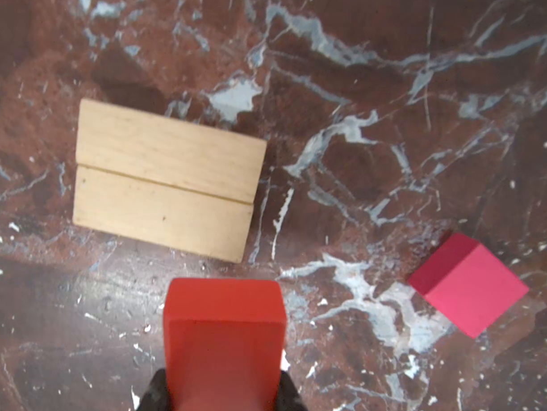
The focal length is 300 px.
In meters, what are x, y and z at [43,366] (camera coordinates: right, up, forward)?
(-0.126, -0.083, 0.145)

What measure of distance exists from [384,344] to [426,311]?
0.025 m

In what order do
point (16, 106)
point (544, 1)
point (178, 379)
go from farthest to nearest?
point (544, 1) → point (16, 106) → point (178, 379)

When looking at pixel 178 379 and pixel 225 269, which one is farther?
pixel 225 269

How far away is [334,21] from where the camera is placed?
0.128 m

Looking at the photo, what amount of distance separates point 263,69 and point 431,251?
4.28 inches

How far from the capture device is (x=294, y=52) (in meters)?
0.129

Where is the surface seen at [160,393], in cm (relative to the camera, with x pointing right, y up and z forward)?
(-3.0, -4.7, 7.6)

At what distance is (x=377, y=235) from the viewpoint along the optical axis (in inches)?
5.93

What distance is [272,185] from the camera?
0.139 m

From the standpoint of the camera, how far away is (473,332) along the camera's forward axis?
0.491 feet

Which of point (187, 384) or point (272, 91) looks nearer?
point (187, 384)

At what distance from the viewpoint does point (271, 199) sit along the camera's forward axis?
141 millimetres

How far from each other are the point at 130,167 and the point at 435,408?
0.191 m

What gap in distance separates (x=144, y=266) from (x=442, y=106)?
14.8 cm

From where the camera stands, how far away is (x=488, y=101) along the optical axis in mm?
143

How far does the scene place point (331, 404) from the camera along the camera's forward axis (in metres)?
0.169

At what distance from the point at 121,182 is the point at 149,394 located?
0.075 meters

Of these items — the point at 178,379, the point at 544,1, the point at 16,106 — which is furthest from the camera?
the point at 544,1

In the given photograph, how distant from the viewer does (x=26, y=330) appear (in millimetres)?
139

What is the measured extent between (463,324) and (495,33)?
0.112m

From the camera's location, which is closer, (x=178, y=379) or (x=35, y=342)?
(x=178, y=379)

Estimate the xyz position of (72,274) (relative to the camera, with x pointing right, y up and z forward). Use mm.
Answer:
(-101, -33, 136)
